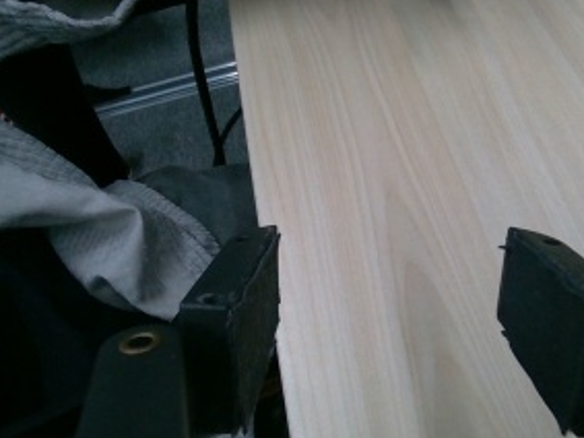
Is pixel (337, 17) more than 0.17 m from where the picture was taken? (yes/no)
yes

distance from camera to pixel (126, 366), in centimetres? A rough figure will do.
6 cm

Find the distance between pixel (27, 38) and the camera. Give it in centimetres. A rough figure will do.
31 cm

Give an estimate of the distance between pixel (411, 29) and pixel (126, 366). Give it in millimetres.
274 mm

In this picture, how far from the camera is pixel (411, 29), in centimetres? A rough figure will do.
28 cm

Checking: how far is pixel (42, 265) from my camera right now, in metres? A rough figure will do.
0.29 m

